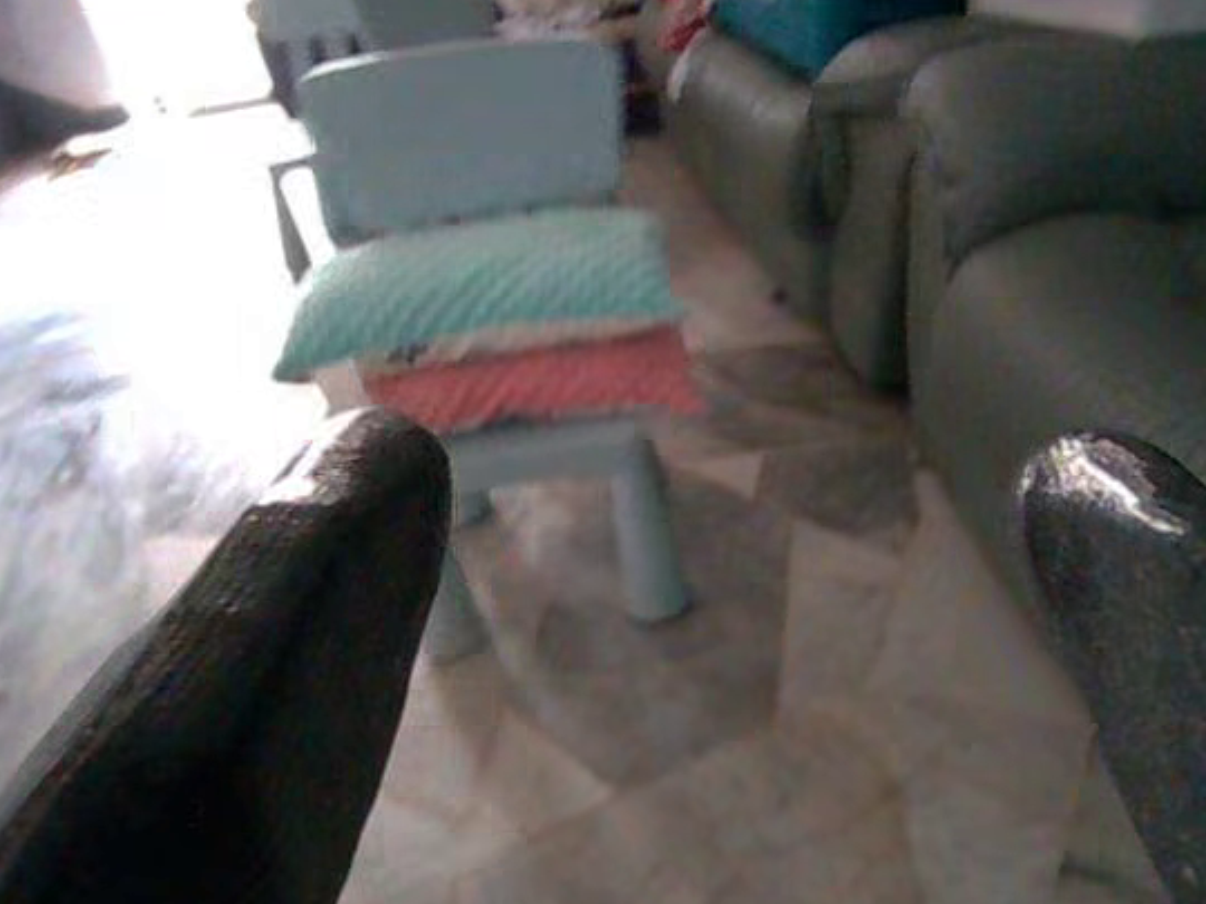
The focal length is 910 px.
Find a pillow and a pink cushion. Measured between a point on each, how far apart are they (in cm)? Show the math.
Pillow: at (563, 275), depth ≈ 98.0 cm
Pink cushion: at (637, 371), depth ≈ 101.9 cm
Offset in the image plane ≈ 12.9 cm
Depth offset = 101.9 − 98.0 = 3.9 cm
Distance = √(offset in the image plane² + depth offset²) = √(12.9² + 3.9²) = 13.5 cm
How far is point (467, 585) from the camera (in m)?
1.16
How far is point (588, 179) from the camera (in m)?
1.13
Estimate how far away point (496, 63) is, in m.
1.05
